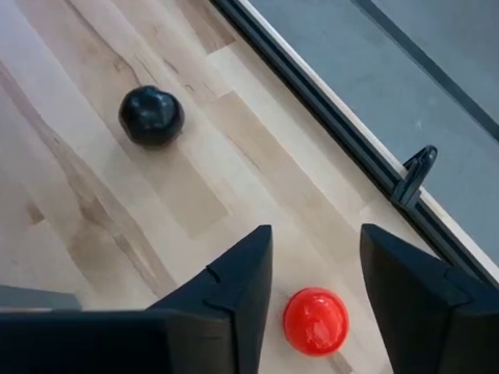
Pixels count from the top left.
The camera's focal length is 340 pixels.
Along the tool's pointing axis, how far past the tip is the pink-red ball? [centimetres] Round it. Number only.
12
